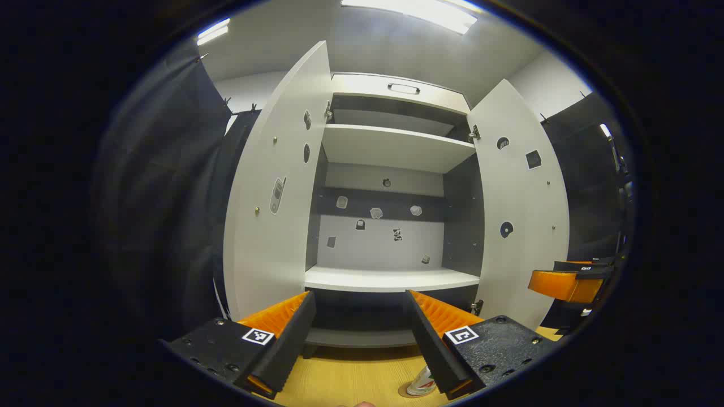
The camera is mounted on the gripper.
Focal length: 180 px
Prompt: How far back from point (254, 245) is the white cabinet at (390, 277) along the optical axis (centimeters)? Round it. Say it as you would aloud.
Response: Thirty-four centimetres

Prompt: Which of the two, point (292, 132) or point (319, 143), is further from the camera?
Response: Point (319, 143)

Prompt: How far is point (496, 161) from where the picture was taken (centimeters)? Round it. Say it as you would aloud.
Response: Thirty-nine centimetres

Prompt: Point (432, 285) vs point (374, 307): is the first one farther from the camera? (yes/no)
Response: No

